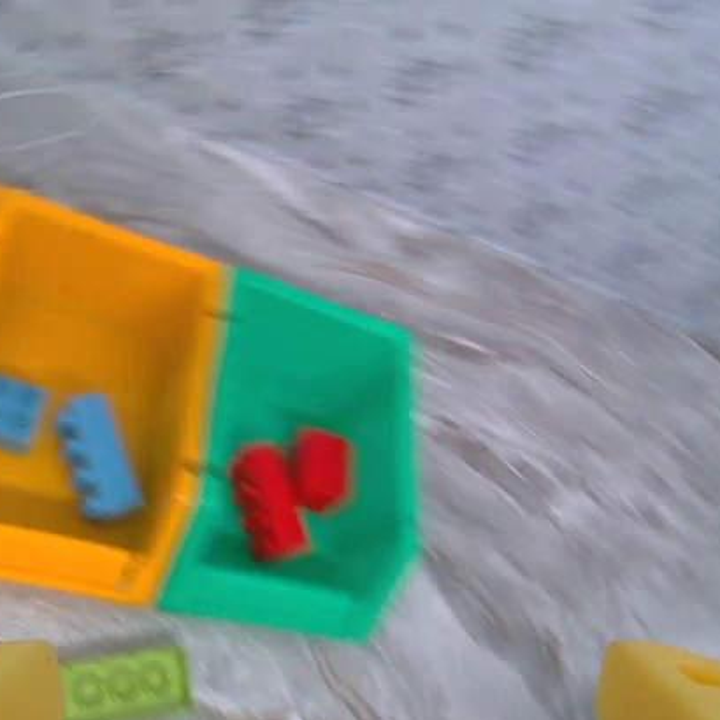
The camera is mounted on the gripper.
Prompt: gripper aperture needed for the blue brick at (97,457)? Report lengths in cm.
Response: roughly 3 centimeters

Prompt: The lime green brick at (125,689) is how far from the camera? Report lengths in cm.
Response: roughly 34 centimeters

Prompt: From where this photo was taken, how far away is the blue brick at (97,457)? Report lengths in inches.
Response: roughly 14 inches

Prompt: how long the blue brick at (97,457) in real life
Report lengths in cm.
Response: roughly 7 centimeters

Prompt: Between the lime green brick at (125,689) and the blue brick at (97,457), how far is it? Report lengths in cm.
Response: roughly 12 centimeters

